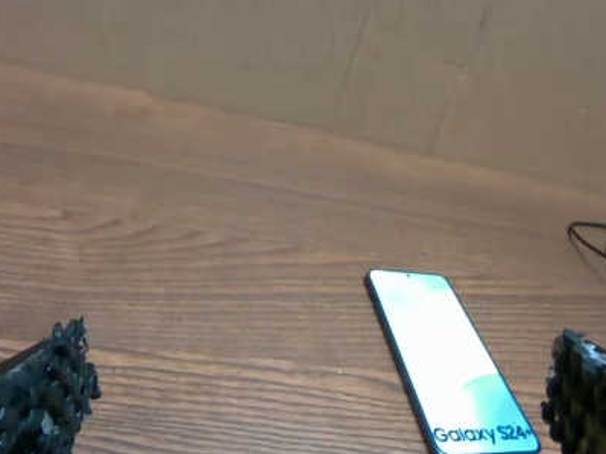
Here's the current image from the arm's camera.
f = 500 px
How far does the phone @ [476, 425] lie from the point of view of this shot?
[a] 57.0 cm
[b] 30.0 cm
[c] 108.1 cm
[b] 30.0 cm

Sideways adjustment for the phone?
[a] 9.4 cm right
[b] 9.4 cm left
[a] 9.4 cm right

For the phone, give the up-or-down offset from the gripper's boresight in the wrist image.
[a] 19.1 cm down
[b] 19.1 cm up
[a] 19.1 cm down

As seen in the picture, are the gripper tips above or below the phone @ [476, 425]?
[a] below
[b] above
[b] above

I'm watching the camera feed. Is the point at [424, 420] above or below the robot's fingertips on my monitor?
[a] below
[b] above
[a] below

